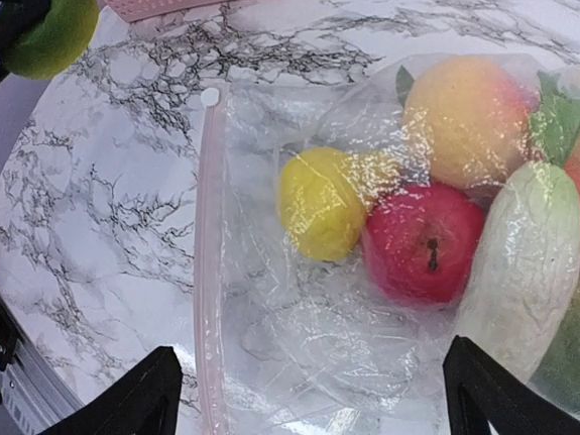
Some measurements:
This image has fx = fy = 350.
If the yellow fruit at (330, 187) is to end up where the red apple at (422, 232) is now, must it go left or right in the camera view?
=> right
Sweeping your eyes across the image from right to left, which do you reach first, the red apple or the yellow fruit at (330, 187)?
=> the red apple
